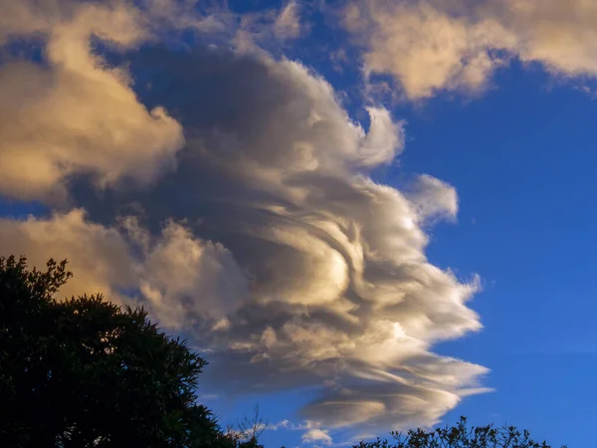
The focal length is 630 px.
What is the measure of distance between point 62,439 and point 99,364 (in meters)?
4.44

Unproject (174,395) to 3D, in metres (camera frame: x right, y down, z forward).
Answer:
(-6.64, 9.21, 33.75)

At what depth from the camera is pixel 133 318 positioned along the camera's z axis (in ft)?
116

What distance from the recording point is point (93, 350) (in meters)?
33.6

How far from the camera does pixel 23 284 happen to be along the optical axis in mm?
33781

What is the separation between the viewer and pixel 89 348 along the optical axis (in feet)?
110

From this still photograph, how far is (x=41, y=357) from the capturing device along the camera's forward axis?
3170 centimetres

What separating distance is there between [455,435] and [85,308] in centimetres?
2818

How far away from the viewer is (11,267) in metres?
33.6

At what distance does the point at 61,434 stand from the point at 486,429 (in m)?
29.7

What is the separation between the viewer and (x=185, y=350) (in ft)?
117

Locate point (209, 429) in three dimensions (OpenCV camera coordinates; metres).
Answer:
(-4.88, 11.26, 34.47)

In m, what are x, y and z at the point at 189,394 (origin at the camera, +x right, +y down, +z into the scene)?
(-6.00, 9.39, 34.62)

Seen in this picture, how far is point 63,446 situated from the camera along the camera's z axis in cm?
3191

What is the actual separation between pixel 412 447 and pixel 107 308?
25.6 metres

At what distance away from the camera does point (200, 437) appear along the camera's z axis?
33750 millimetres

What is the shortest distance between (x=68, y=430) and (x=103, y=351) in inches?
167

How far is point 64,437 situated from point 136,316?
7.21 m
